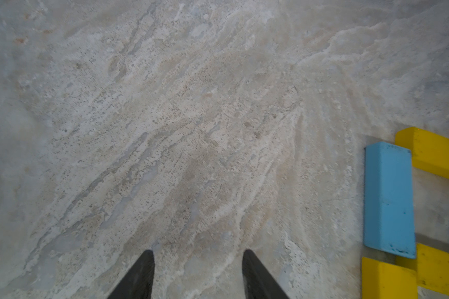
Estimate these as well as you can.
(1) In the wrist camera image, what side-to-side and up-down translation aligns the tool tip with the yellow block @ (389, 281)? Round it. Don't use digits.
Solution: fourteen centimetres right, then five centimetres down
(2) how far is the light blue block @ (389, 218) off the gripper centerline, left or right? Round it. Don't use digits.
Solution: sixteen centimetres right
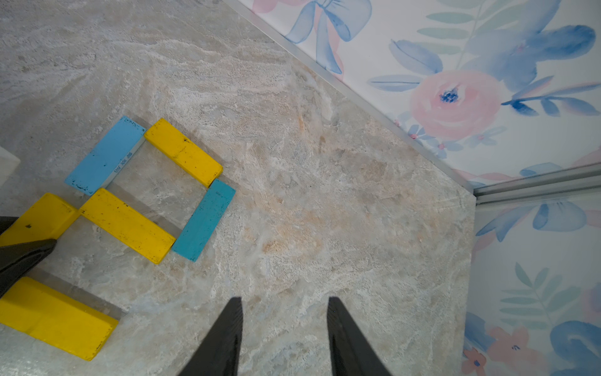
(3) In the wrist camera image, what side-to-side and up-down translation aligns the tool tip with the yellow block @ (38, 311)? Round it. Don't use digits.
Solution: twenty-two centimetres left, then nine centimetres down
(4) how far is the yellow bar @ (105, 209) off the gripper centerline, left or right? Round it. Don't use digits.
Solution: nineteen centimetres left
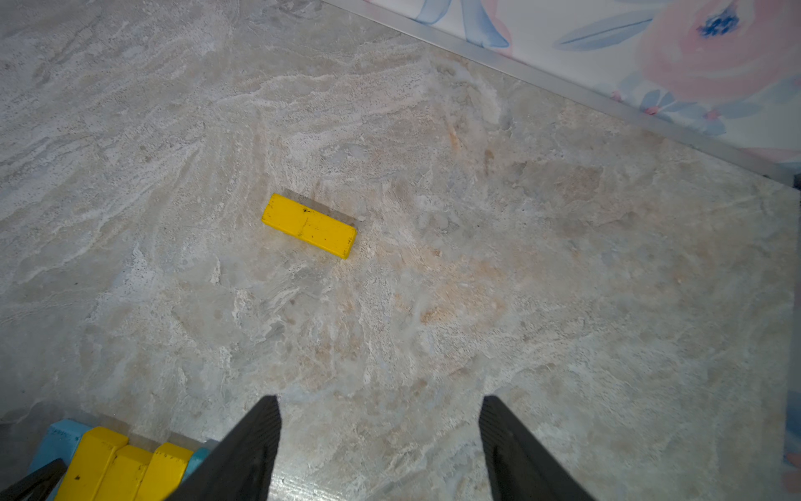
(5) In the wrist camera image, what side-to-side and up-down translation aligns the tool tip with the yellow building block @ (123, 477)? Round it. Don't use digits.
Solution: twenty-two centimetres left, then seventeen centimetres down
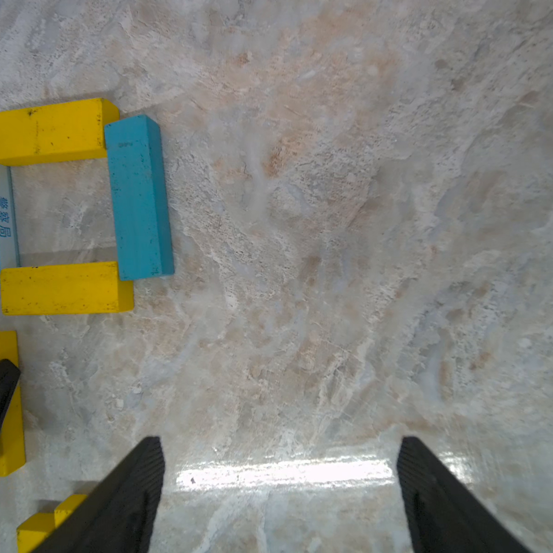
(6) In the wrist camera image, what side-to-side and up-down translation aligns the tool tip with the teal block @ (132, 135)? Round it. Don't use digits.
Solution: nine centimetres left, then eight centimetres up
